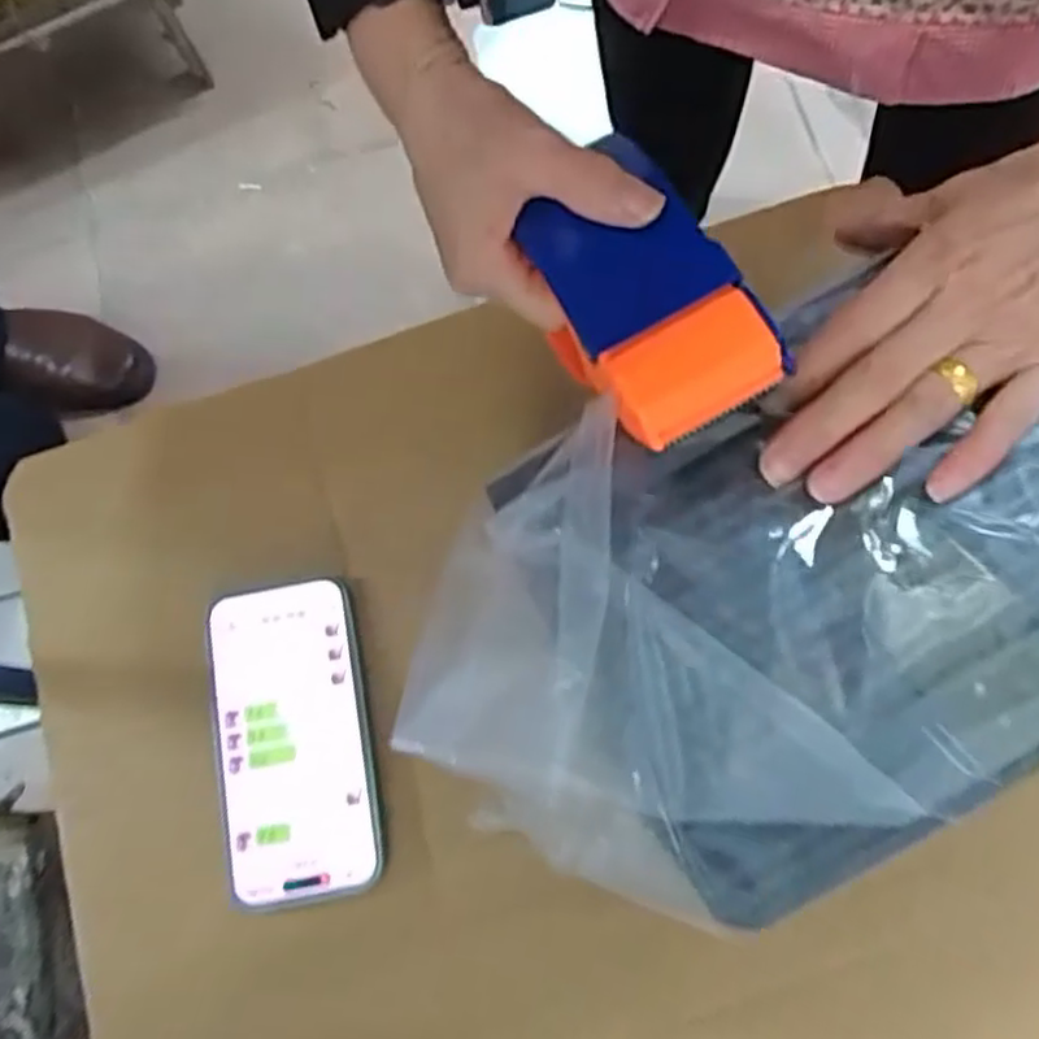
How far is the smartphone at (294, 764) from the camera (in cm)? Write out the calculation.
Opposite edges: (275, 587), (311, 901)
Real span across the view ≈ 16.0 cm
Span in the image = √((311 - 275)² + (901 - 587)²) = 316 px
Focal length ≈ 860 px
Distance from the camera = focal length · real span / span in the image = 860 · 16.0 / 316 = 43.5 cm
